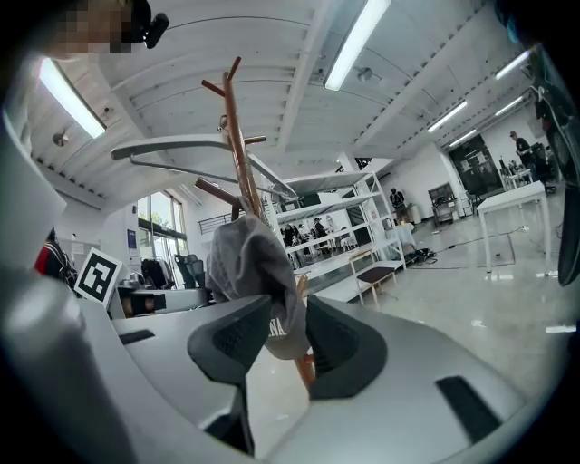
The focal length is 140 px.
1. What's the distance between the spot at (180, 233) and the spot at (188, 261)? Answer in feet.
Best guess: 14.4 ft.
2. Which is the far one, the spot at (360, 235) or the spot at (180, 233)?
the spot at (180, 233)
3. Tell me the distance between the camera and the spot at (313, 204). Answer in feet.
Maybe 6.0 ft.
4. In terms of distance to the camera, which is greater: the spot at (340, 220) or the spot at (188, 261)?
That would be the spot at (340, 220).
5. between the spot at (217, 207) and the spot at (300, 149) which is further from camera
The farther one is the spot at (217, 207).
